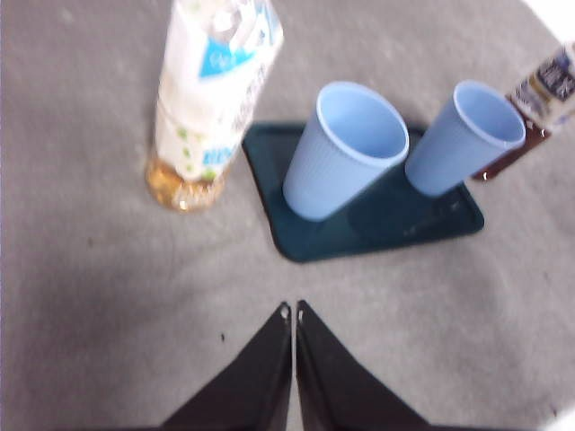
| Distance (the point at (106,347), the jasmine bottle seen at (211,100)) | 18 cm |
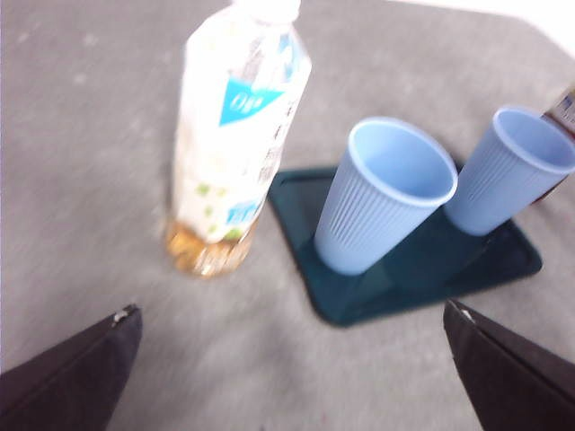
| Distance (the pale jasmine tea bottle seen at (239,135), the point at (191,113)) | 3 cm |
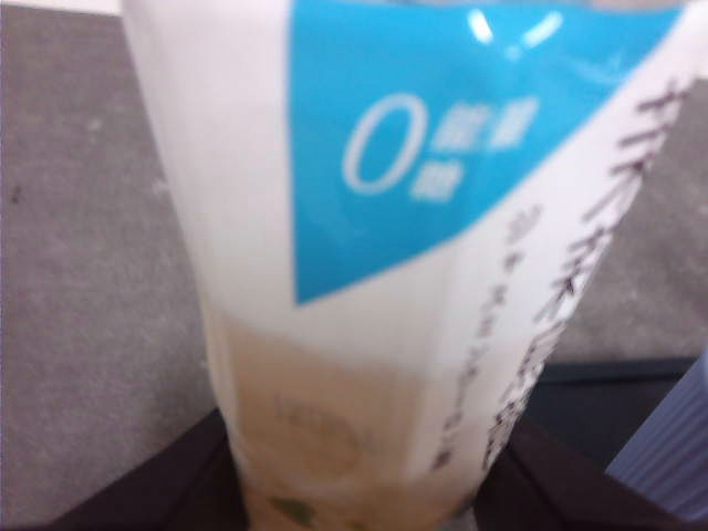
| Distance (the bottle seen at (366,277), the point at (662,438)) | 13 cm |
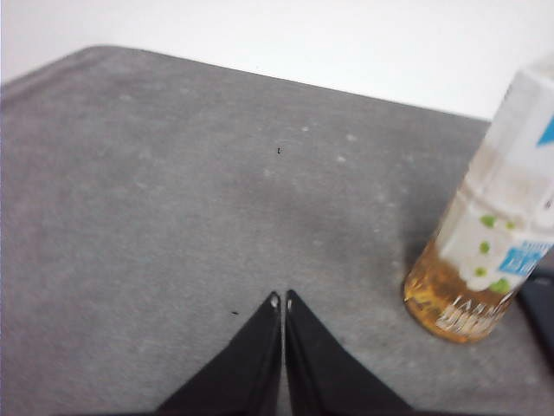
| Distance (the jasmine tea bottle seen at (488,224), the point at (231,30)) | 56 cm |
